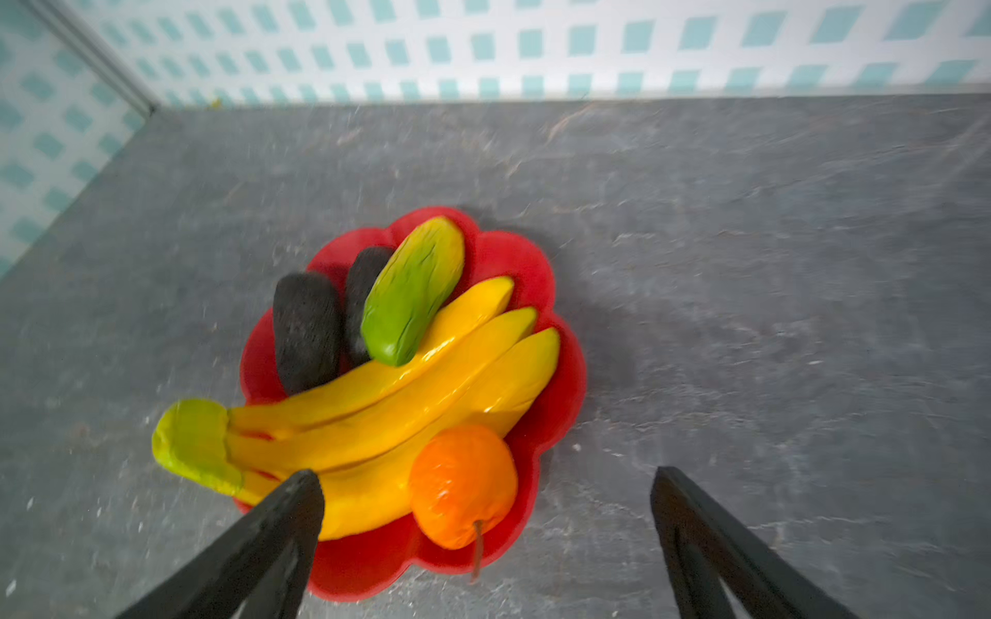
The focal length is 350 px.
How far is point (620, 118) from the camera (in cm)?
38.5
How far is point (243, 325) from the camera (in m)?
0.35
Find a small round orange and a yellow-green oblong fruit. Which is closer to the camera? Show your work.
Small round orange: at (462, 475), depth: about 18.0 cm
Yellow-green oblong fruit: at (421, 274), depth: about 24.4 cm
Compare the depths: 18.0 < 24.4
Closer to the camera: small round orange
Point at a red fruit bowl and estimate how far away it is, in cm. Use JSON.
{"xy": [359, 564], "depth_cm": 20.0}
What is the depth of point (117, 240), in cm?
45.3
